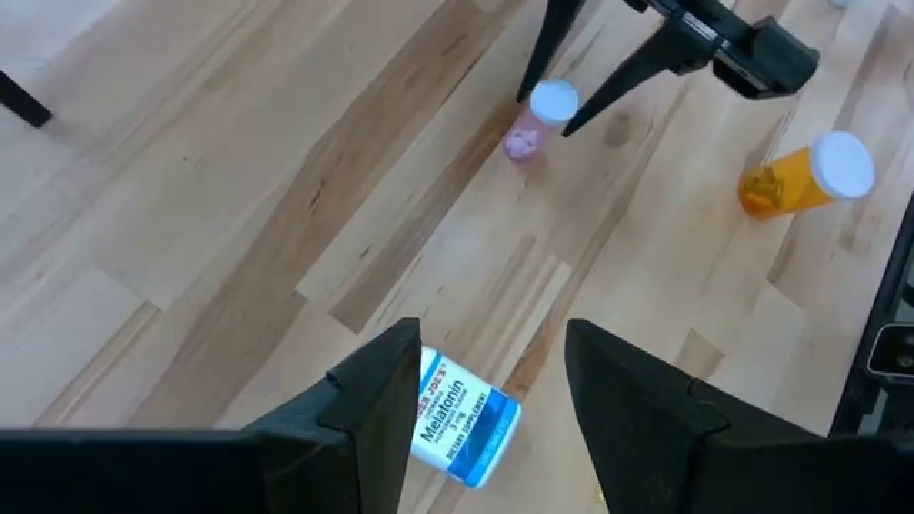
Input: In a horizontally flipped copy of this image, which side of the orange bottle at pixel column 823, row 176 would the pinkish bottle at pixel column 550, row 112 be on, left or right?
a: left
b: right
Output: b
Input: If this photo were flipped left to right, would the orange bottle at pixel column 823, row 176 appear to the left or right of the pinkish bottle at pixel column 550, row 112?
a: right
b: left
Output: b
